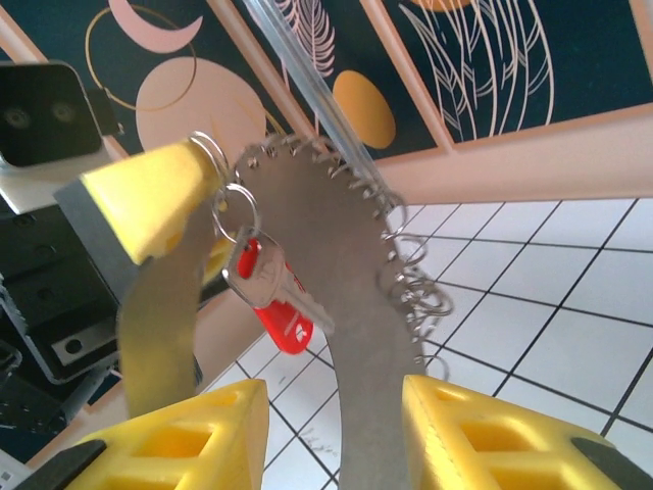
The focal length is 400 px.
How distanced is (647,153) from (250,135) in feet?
2.199

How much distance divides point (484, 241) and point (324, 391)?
13.21 inches

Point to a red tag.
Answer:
[287,329]

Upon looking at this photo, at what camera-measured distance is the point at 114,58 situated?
0.719 meters

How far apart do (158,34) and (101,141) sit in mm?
693

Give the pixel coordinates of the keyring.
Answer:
(267, 274)

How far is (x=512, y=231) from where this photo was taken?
2.005 ft

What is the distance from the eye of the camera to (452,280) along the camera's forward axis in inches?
23.70

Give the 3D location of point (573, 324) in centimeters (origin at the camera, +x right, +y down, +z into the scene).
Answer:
(26.1, 7.9, 42.0)

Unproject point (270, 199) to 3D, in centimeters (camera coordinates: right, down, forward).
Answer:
(-1.9, -1.7, 13.6)

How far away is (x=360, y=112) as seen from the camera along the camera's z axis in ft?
2.818

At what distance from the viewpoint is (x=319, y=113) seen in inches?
35.52

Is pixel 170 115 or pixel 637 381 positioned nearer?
pixel 637 381

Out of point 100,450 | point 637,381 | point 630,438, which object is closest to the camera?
point 100,450

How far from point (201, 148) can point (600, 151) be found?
0.584m

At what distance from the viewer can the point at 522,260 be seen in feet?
1.793

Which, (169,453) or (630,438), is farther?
(630,438)

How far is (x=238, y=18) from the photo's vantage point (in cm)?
81.4

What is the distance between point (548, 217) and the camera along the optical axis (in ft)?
1.924
